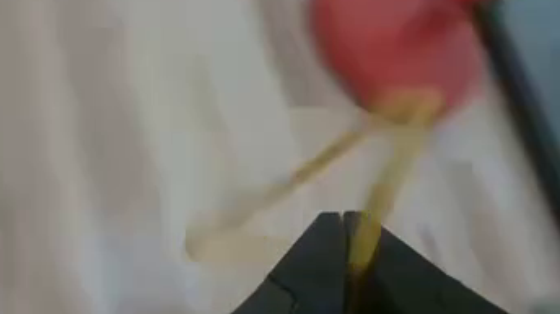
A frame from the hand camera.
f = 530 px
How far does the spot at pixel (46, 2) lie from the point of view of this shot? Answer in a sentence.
The camera is 27.9 cm from the spot at pixel (46, 2).
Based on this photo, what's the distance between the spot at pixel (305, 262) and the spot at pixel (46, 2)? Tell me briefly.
About 25.4 cm, straight-line.
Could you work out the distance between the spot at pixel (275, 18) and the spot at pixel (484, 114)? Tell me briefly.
Estimated: 19.6 cm.
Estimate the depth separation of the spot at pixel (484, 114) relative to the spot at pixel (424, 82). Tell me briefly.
Just about 6.7 cm.
